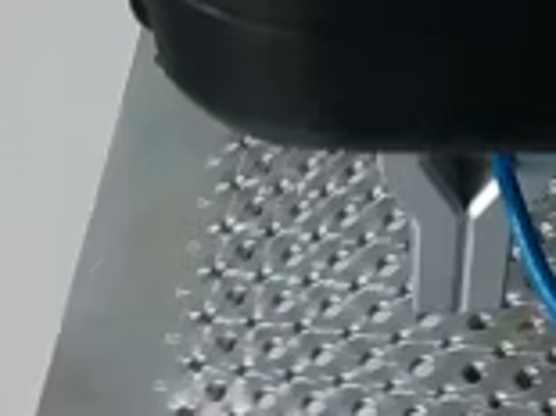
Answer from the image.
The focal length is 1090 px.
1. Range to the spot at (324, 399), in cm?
Maybe 42.0 centimetres.
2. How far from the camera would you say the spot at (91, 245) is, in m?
Roughly 0.470 metres.
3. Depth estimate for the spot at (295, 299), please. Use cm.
43.8 centimetres from the camera.
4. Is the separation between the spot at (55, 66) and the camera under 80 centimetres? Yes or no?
yes
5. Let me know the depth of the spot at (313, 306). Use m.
Depth: 0.436 metres.
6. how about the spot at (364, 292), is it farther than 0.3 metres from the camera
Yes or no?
yes
